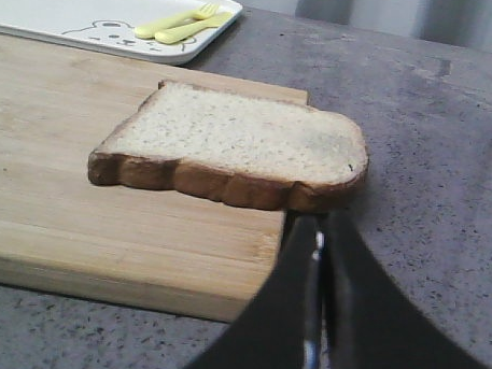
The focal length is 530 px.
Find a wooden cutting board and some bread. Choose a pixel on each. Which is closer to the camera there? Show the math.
Wooden cutting board: at (75, 187), depth ≈ 25.5 cm
Bread: at (237, 145), depth ≈ 28.8 cm
Comparison: 25.5 < 28.8
Closer: wooden cutting board
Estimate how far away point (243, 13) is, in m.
0.710
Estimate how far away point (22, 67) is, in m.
0.376
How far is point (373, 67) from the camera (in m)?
0.590
